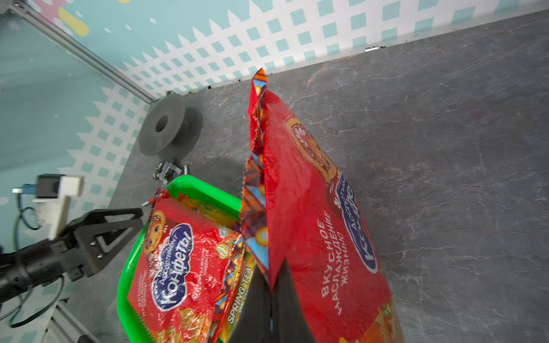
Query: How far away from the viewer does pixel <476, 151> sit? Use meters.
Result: ~0.28 meters
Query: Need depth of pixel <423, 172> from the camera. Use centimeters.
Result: ~30 centimeters
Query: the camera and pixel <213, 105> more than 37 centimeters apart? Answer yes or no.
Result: Yes
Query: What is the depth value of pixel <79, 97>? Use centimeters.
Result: ~67 centimeters
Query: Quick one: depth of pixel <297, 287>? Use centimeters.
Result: ~8 centimeters
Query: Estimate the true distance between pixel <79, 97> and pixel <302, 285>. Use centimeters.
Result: ~93 centimeters
